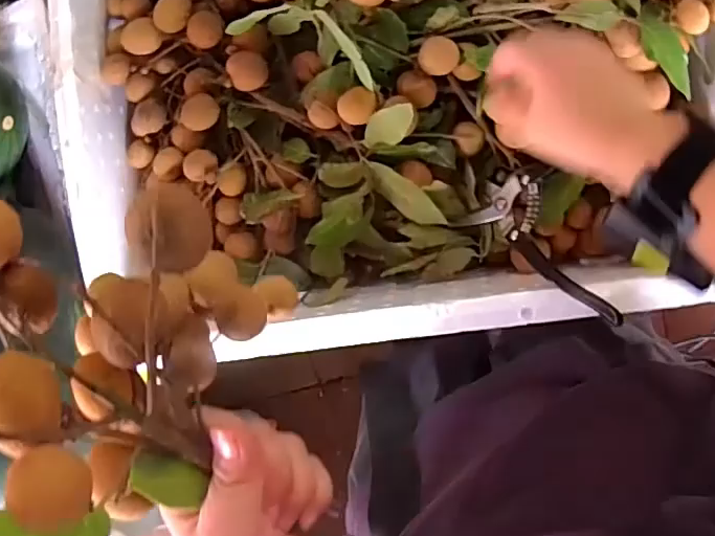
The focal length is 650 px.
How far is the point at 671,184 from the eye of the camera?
261 millimetres

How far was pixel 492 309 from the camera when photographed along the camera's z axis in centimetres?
44.3

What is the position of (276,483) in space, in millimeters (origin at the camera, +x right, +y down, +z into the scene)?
(-31, 79, 228)

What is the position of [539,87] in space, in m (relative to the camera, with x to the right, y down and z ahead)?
(0.089, -0.094, 0.310)

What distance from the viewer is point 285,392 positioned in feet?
3.413

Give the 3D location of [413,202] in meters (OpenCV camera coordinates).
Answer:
(0.040, -0.048, 0.471)

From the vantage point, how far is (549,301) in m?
0.438

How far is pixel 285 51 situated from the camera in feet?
1.623

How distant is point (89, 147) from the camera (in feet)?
1.527

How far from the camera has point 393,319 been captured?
17.48 inches

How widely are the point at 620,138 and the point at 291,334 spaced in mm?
262

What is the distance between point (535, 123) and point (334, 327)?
0.204 metres

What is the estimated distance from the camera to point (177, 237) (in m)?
0.187

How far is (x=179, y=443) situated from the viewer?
0.204m
